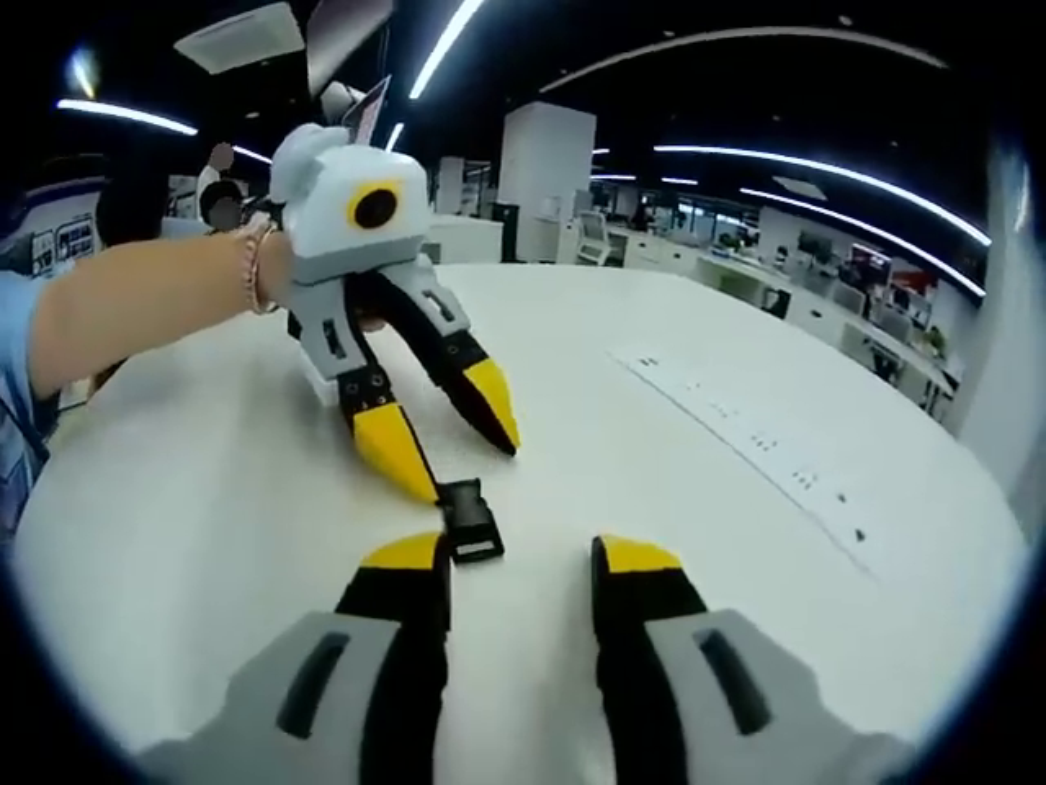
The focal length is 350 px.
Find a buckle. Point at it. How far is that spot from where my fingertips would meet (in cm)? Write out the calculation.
Where the fingertips would meet: at (549, 533), depth ≈ 12.8 cm
Buckle: at (471, 520), depth ≈ 13.0 cm
Forward = object depth - fingertip depth = 13.0 - 12.8 = 0.2 cm
Right of the fingertips ≈ -3.1 cm
Down from the fingertips ≈ -0.4 cm
Straight-line distance = √(forward² + right² + down²) = √(0.2² + (-3.1)² + (-0.4)²) = 3.1 cm
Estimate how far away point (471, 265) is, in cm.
62.9
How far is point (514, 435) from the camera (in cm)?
17.1
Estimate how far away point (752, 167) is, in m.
2.919
